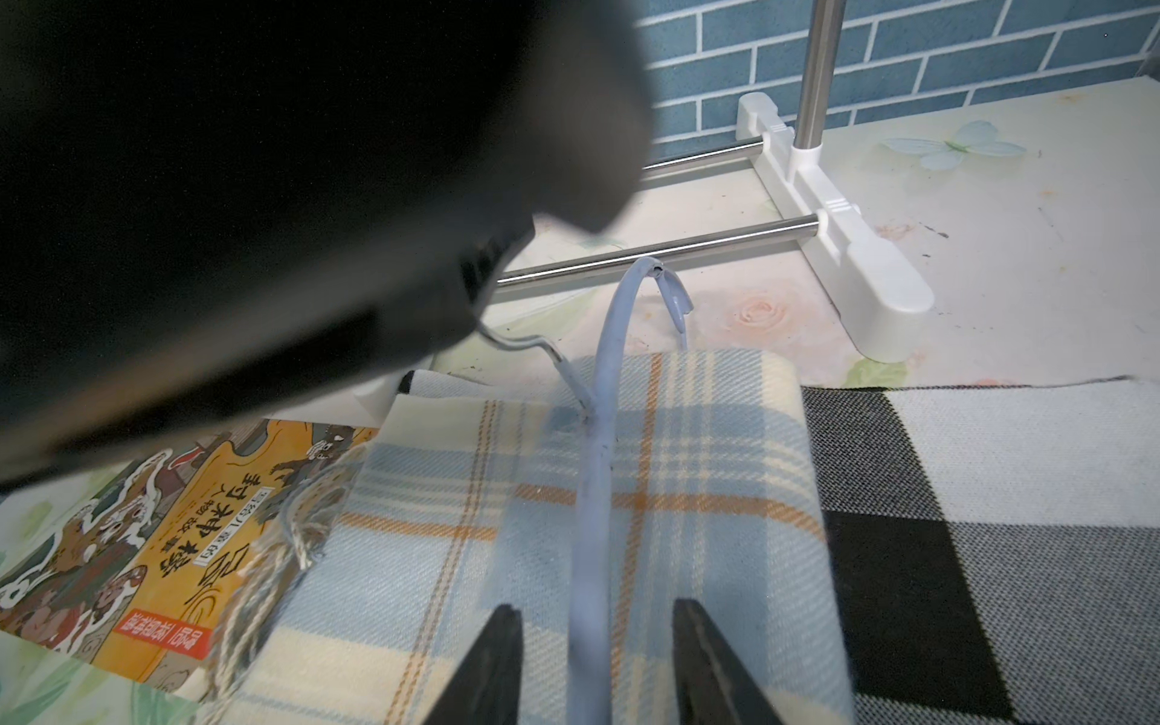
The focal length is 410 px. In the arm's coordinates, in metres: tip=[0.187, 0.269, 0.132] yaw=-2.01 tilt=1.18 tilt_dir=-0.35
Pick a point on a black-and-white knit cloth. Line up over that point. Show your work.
Black-and-white knit cloth: at (988, 492)
Going straight down, the gripper lands at: (636, 668)
Error right in the image ≈ 0.180 m
Error up in the image ≈ 0.071 m
Image right, in the arm's axes = (cos(yaw), sin(yaw)) = (cos(-2.01), sin(-2.01)) = (-0.425, -0.905)
Image up, in the arm's axes = (-sin(yaw), cos(yaw)) = (0.905, -0.425)
Move = error right × image right + error up × image up = 0.180 × (-0.425, -0.905) + 0.071 × (0.905, -0.425) = (-0.012, -0.193) m
Target = tip + move = (0.187, 0.269) + (-0.012, -0.193) = (0.175, 0.076) m
Distance to move = √((-0.012)² + (-0.193)²) = 0.193 m
Already lined up (within 0.02 m)? 0.193 ≥ 0.02, so no
